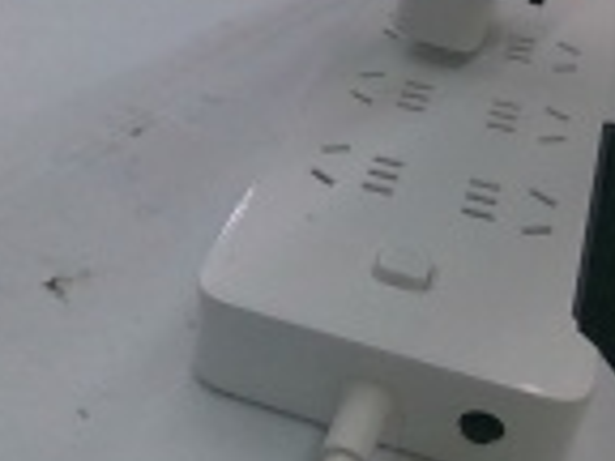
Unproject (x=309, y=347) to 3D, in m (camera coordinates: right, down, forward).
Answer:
(0.000, 0.025, 0.203)

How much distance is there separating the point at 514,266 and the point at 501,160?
0.043 m

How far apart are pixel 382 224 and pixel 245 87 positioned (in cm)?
11.7

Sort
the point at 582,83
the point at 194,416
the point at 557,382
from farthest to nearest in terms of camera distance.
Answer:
the point at 582,83 → the point at 194,416 → the point at 557,382

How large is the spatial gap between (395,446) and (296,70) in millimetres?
169

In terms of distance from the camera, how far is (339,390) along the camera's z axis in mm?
207

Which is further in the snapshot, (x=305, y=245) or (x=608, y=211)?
(x=305, y=245)

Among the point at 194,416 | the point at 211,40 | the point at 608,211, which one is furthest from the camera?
the point at 211,40

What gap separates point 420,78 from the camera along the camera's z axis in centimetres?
28.4

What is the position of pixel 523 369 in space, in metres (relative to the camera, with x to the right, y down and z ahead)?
(0.043, 0.028, 0.197)

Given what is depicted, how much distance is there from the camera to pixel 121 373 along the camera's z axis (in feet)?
0.736

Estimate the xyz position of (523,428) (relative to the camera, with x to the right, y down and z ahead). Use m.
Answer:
(0.043, 0.040, 0.199)

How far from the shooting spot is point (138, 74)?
1.081 feet

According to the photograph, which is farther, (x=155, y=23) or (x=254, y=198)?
(x=155, y=23)

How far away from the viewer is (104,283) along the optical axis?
247 mm

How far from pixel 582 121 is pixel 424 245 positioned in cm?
7.8

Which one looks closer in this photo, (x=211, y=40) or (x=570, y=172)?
(x=570, y=172)

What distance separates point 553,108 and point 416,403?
0.114 m

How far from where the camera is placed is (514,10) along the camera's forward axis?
32.4cm

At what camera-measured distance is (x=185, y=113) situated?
0.314 m

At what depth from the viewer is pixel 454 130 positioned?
0.264m

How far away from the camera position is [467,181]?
24.7 cm

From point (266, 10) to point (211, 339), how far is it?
0.657ft
